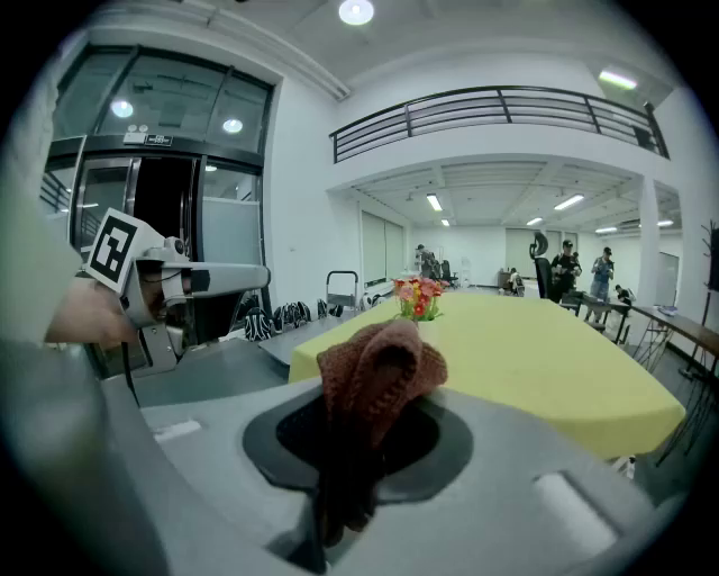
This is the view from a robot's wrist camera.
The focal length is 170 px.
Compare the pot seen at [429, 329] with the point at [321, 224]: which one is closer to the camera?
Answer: pot seen at [429, 329]
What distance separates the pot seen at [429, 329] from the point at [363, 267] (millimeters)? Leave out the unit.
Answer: 3902
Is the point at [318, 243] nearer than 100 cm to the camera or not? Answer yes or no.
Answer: no
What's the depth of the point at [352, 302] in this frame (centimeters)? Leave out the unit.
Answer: 210.7
